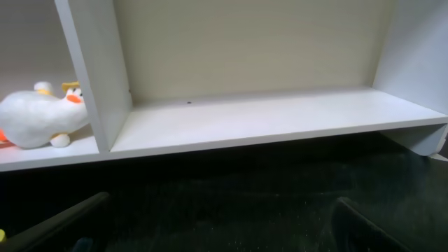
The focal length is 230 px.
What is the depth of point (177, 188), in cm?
36.7
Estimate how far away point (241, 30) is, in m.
0.436
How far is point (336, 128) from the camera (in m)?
0.342
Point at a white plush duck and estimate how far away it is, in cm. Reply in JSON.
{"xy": [38, 120], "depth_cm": 28.4}
